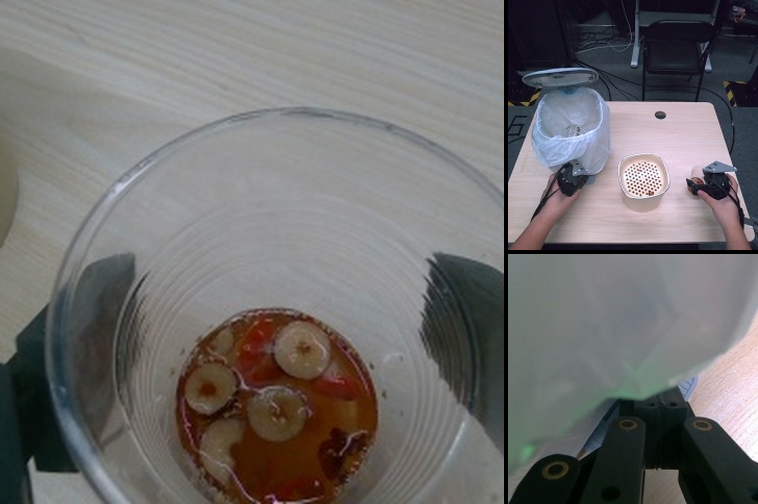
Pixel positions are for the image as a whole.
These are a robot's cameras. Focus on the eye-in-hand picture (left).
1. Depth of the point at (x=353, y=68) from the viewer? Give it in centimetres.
around 23.6cm
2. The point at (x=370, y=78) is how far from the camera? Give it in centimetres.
around 23.2cm
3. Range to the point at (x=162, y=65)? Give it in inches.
around 9.1in
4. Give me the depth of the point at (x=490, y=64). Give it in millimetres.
around 243mm
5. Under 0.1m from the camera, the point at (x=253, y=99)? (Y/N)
N
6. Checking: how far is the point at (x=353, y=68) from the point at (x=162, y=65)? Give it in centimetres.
around 9.8cm
